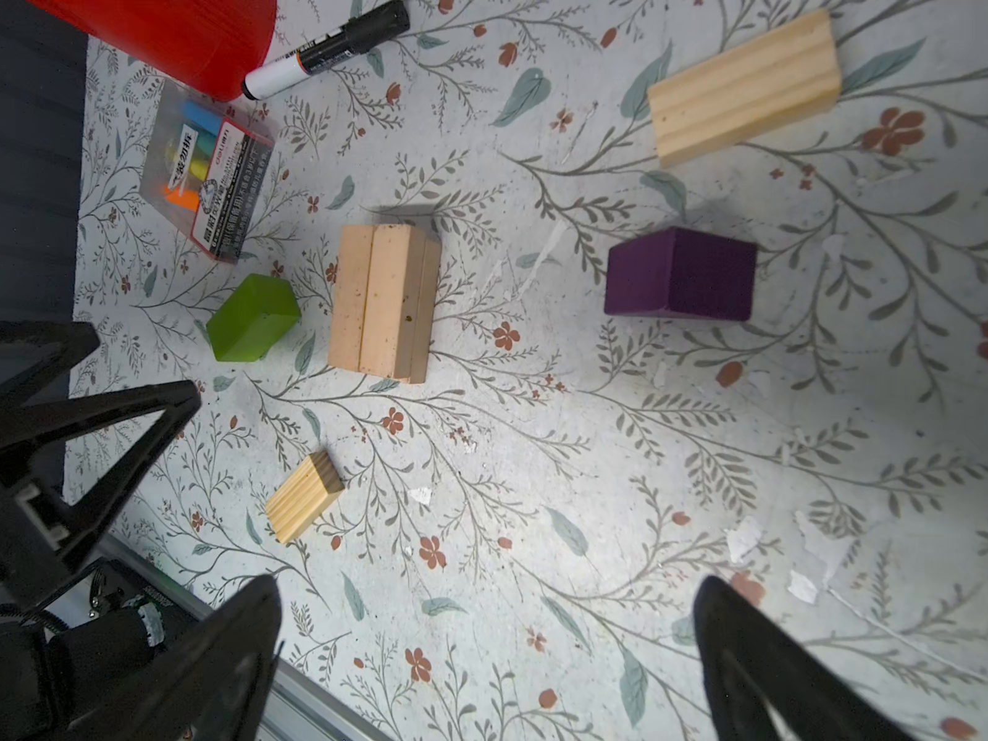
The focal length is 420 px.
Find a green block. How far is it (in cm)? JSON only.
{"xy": [256, 315], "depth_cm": 27.0}
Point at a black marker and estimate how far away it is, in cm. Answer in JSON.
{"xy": [375, 26], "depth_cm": 24.5}
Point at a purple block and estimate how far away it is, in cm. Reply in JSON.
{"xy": [680, 271], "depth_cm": 15.3}
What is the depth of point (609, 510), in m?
0.192
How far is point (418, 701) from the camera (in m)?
0.242
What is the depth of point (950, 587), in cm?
13.8
